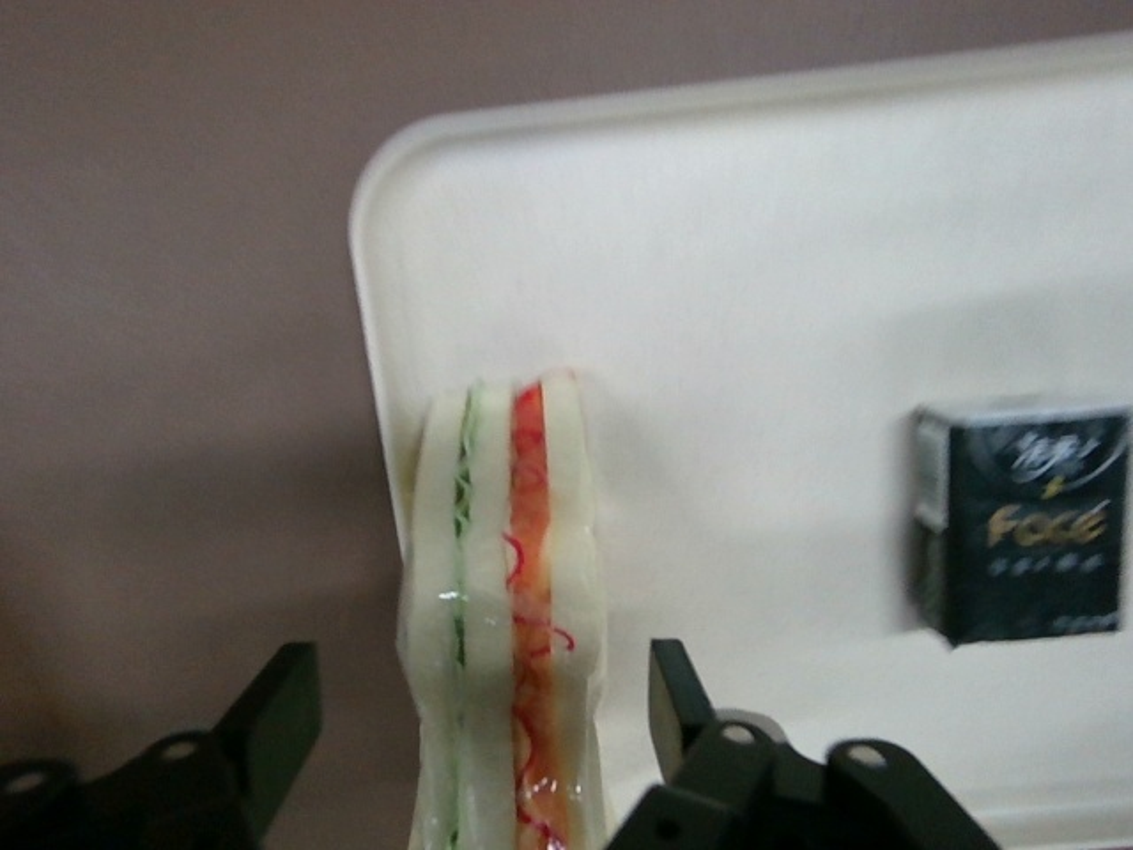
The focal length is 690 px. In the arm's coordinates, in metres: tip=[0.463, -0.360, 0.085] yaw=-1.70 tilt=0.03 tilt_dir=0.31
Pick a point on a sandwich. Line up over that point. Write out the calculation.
Sandwich: pixel (505, 604)
Going straight down, the gripper lands at: (520, 653)
Gap right in the image ~ -0.003 m
Gap up in the image ~ 0.014 m
Image right, in the arm's axes = (cos(yaw), sin(yaw)) = (cos(-1.70), sin(-1.70)) = (-0.129, -0.992)
Image up, in the arm's axes = (-sin(yaw), cos(yaw)) = (0.992, -0.129)
Move = gap right * image right + gap up * image up = -0.003 * (-0.129, -0.992) + 0.014 * (0.992, -0.129) = (0.014, 0.001) m
Goal = tip + move = (0.463, -0.360) + (0.014, 0.001) = (0.477, -0.359) m
Distance to move = sqrt(0.014**2 + 0.001**2) = 0.014 m
Lined up already (within 0.02 m)? 0.014 < 0.02, so yes
